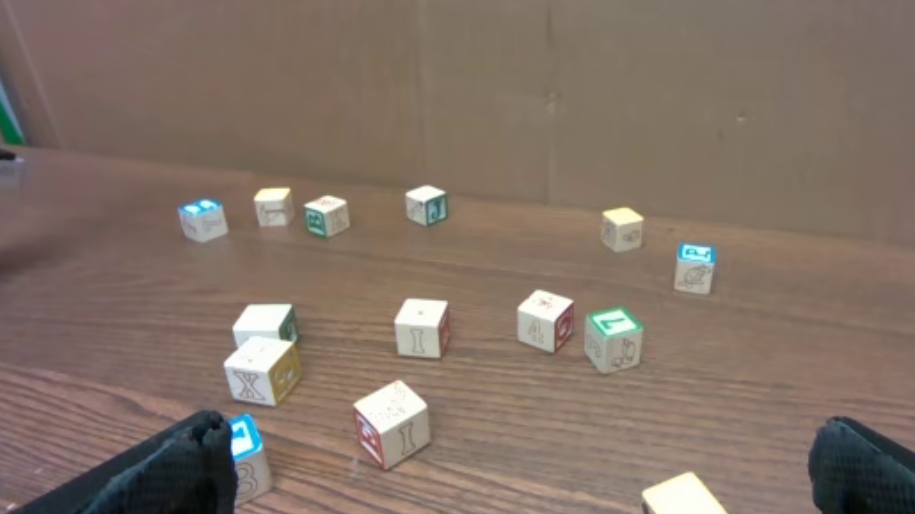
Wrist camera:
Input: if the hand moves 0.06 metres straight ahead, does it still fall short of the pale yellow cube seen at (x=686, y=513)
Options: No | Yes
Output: Yes
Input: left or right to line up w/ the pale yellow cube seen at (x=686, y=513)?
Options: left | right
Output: right
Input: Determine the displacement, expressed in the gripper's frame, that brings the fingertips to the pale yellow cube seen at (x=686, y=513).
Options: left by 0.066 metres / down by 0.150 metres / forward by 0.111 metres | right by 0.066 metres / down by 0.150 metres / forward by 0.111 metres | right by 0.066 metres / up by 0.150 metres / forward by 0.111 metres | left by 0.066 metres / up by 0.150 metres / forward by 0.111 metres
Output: right by 0.066 metres / down by 0.150 metres / forward by 0.111 metres
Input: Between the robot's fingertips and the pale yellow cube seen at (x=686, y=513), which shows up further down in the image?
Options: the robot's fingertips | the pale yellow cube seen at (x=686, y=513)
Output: the pale yellow cube seen at (x=686, y=513)
